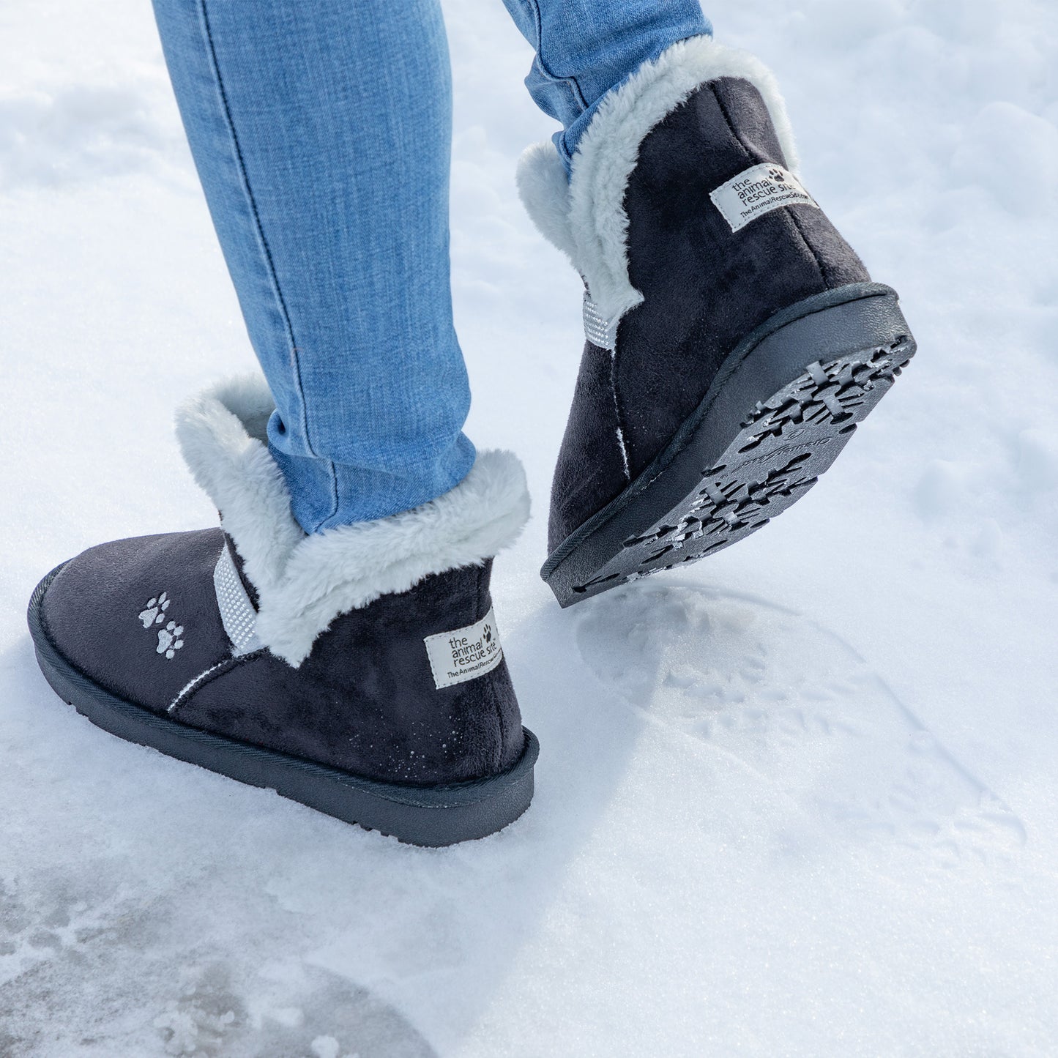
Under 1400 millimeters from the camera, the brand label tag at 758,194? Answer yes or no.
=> yes
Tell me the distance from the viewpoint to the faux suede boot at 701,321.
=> 817 millimeters
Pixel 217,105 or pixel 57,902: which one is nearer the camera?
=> pixel 217,105
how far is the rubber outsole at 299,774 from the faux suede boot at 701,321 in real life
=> 315 millimeters
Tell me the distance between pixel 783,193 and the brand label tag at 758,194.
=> 13 millimeters
